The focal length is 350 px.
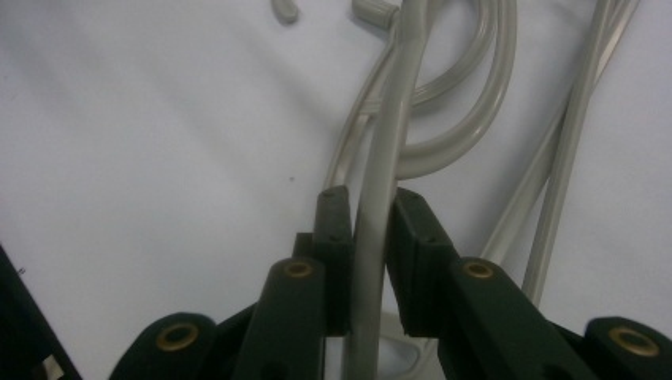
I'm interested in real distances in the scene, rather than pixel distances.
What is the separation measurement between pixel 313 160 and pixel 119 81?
12.5 centimetres

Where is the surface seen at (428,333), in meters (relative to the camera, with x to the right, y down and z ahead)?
(0.021, 0.032, 0.076)

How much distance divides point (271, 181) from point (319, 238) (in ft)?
0.36

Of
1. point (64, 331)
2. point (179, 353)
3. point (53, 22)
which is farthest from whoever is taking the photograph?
point (53, 22)

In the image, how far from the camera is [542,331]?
2.07 inches

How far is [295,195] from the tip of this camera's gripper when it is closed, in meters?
0.07

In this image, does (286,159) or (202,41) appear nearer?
(286,159)

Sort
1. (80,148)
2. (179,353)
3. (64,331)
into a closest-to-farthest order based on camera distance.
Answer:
(179,353) < (64,331) < (80,148)

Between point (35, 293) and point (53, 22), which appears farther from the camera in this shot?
point (53, 22)

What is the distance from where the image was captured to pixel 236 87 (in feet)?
0.65

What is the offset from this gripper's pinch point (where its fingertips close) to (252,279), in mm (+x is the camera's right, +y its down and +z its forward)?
(-49, 37, 55)

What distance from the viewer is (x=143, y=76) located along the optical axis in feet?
0.66

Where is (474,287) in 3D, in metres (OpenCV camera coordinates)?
(0.026, 0.018, 0.064)

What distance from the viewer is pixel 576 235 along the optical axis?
167 millimetres

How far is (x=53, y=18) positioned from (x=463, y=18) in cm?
25.3

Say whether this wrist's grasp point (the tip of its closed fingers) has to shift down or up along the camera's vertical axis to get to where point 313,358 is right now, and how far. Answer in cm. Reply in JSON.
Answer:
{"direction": "down", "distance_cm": 1.7}

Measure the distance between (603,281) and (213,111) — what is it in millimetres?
216

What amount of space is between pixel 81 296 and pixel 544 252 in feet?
0.73

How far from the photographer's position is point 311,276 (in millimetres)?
68

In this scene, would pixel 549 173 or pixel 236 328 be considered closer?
pixel 236 328

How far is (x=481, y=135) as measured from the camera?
0.588ft

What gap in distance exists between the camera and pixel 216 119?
192 mm

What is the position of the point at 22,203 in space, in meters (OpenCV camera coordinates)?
(-0.166, 0.007, 0.182)

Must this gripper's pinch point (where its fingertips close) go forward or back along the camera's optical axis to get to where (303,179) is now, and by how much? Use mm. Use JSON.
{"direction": "forward", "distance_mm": 68}

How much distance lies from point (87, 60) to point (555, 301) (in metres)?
0.29

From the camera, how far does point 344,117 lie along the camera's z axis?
190 millimetres

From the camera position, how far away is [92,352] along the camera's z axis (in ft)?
0.53
